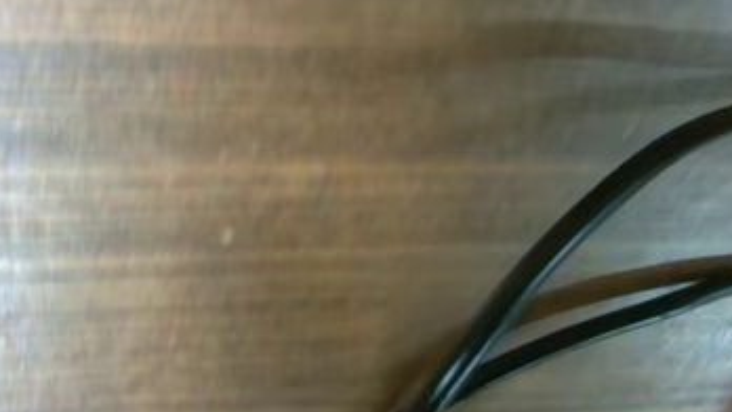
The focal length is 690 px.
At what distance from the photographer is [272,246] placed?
9.2cm

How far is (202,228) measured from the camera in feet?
0.292

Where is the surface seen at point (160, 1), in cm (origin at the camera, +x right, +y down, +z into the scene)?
(-2.2, -2.2, 7.6)

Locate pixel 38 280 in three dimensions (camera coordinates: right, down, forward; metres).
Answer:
(-0.042, 0.010, 0.089)

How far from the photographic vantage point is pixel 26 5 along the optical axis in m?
0.075

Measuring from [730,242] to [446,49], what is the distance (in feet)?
0.183

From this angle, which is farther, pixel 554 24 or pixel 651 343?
pixel 651 343

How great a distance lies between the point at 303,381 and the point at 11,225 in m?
0.046

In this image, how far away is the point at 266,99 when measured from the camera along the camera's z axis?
8.3 cm

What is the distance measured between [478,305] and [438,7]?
44 millimetres

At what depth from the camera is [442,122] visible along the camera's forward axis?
0.286 feet

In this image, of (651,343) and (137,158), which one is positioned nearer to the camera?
(137,158)

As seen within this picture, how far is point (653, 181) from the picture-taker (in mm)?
95

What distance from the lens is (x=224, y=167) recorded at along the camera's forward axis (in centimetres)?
8.6

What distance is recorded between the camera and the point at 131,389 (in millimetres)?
99

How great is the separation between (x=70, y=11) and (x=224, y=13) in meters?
0.016

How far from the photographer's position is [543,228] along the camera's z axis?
0.096m

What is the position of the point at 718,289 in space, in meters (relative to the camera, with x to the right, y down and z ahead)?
(0.056, 0.013, 0.105)

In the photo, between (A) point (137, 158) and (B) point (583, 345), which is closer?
(A) point (137, 158)
